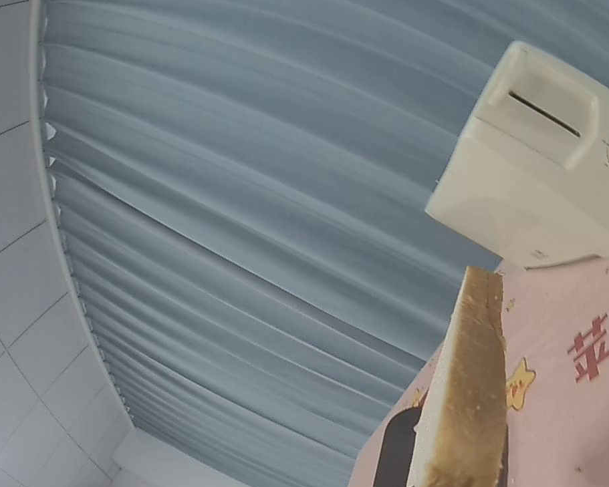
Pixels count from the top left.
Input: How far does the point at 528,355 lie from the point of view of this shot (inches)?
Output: 10.9
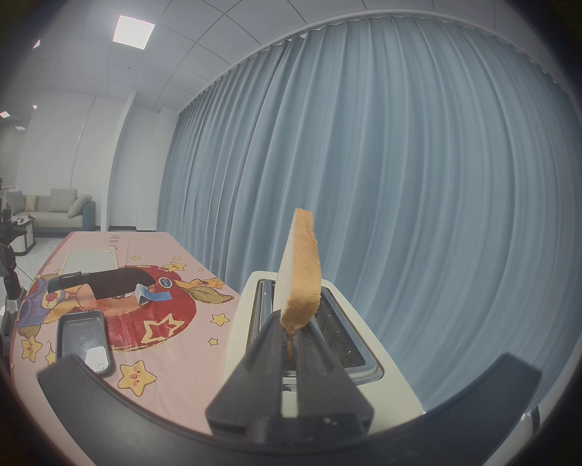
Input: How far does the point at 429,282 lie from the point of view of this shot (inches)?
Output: 20.7
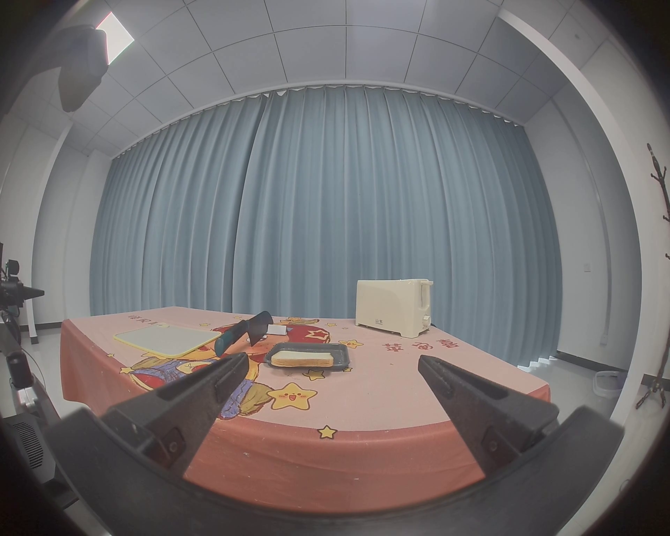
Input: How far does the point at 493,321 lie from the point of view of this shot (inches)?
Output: 46.3
